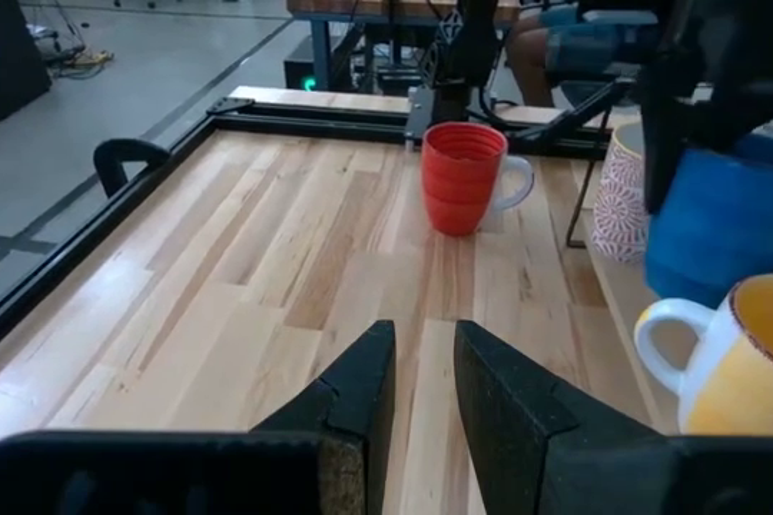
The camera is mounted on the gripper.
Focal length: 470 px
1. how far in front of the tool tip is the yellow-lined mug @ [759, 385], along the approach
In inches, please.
I'd say 3.5 inches.
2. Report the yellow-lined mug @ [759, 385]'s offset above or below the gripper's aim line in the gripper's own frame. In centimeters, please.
Go 7.5 centimeters down.
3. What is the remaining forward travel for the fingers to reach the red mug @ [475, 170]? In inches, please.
Estimated 14.2 inches.
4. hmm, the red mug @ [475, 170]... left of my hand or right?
Should be right.
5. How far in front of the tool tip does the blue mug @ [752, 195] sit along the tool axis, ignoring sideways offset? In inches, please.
Something like 6.2 inches.
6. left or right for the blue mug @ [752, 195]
Right, as far as I can tell.
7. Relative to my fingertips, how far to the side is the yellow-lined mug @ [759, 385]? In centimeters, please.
16.7 centimeters right, more or less.
